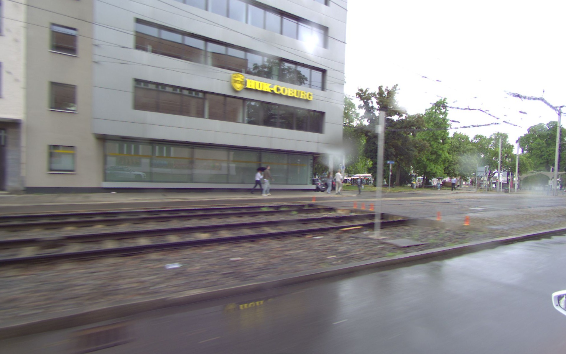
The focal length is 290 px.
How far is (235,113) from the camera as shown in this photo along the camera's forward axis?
19.5m

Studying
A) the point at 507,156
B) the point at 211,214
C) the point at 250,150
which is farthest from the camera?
the point at 507,156

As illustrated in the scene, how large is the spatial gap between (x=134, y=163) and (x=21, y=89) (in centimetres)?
631

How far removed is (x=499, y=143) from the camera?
75825 mm

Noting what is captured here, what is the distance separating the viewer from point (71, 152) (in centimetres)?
1670

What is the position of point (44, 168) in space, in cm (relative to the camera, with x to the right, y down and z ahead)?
(-1304, -54, 1574)

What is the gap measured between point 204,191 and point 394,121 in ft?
92.9

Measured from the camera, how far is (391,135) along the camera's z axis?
123 feet

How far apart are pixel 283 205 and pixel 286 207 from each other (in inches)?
7.1

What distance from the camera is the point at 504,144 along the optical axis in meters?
74.9

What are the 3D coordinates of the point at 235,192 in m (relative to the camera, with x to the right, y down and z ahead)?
(-3.31, 0.86, 19.18)

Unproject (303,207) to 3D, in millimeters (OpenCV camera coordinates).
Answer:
(772, 1145, 12274)

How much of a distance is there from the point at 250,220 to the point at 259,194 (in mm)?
10579

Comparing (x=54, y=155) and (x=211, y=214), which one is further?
(x=54, y=155)

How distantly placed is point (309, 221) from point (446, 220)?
454 cm

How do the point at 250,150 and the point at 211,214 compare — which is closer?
the point at 211,214

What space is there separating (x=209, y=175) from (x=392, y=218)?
14092mm

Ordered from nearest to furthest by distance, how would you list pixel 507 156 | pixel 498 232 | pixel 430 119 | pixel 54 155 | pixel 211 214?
pixel 498 232 < pixel 211 214 < pixel 54 155 < pixel 430 119 < pixel 507 156

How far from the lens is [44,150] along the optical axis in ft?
51.6

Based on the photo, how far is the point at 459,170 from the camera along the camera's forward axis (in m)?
54.6

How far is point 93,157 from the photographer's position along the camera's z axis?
16.8 metres

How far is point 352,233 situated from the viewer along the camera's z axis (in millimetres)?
7263
